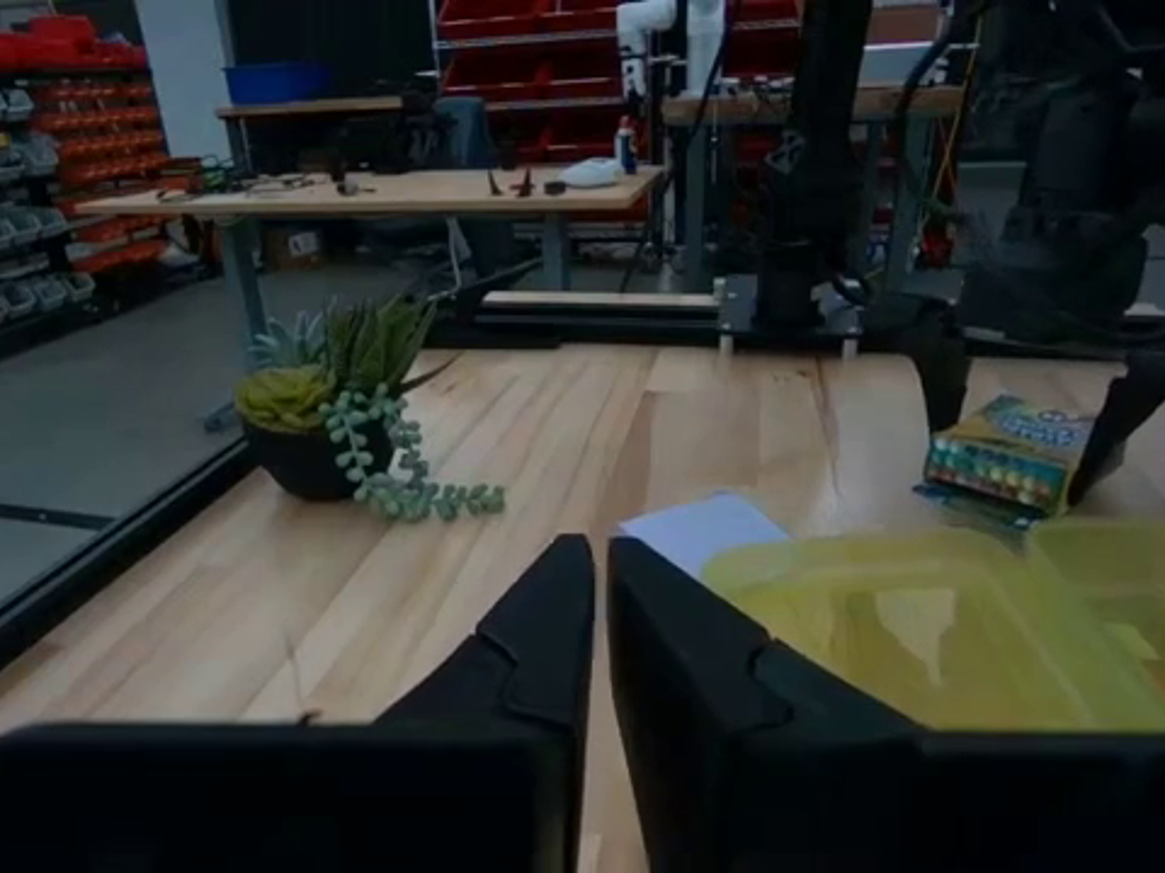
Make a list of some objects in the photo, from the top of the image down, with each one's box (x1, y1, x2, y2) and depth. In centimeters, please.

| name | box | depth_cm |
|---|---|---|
| red storage bin | [444, 51, 549, 102] | 356.5 |
| red storage bin | [544, 51, 624, 99] | 353.5 |
| blue storage bin | [223, 63, 330, 104] | 351.3 |
| red storage bin | [546, 112, 621, 165] | 358.1 |
| red storage bin | [490, 112, 551, 165] | 358.8 |
| wooden workbench | [78, 167, 660, 218] | 221.3 |
| potted succulent plant | [235, 298, 505, 521] | 47.4 |
| white paper | [621, 492, 789, 582] | 43.5 |

